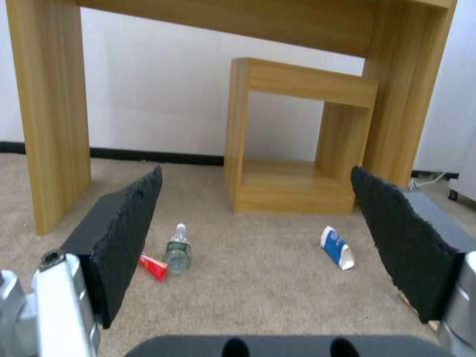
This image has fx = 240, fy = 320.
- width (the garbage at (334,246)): 66 mm
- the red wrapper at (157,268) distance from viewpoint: 649 mm
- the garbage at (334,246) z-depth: 818 mm
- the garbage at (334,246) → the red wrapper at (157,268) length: 579 mm
